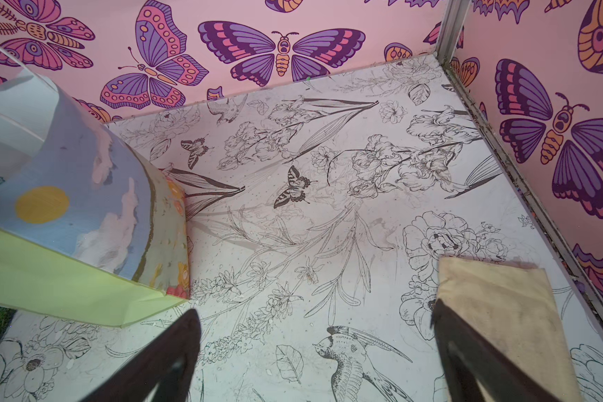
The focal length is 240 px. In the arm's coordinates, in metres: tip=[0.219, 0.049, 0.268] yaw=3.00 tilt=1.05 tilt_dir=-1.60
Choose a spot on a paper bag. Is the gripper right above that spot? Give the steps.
Paper bag: pixel (60, 273)
Where the gripper would land: (354, 344)
Gap right in the picture ≈ -0.272 m
Gap up in the picture ≈ 0.048 m
Picture right, in the arm's axes = (cos(yaw), sin(yaw)) = (cos(3.00), sin(3.00)) = (-0.990, 0.141)
Picture up, in the arm's axes = (-sin(yaw), cos(yaw)) = (-0.141, -0.990)
Move = gap right × picture right + gap up × picture up = -0.272 × (-0.990, 0.141) + 0.048 × (-0.141, -0.990) = (0.263, -0.086) m
Target = tip + move = (0.219, 0.049) + (0.263, -0.086) = (0.482, -0.037) m
Distance to move = √(0.263² + (-0.086)²) = 0.277 m
Lined up (within 0.02 m)? 0.277 ≥ 0.02, so no
